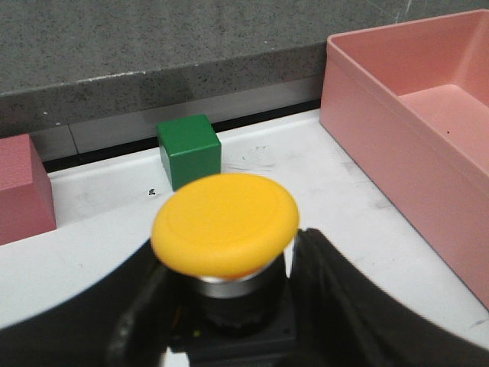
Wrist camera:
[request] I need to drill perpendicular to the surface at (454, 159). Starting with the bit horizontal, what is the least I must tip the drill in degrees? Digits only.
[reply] 2
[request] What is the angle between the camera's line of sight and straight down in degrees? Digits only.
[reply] 42
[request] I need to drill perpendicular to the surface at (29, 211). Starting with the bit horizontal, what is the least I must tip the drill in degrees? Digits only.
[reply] 1
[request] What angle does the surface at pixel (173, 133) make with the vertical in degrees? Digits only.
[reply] 87
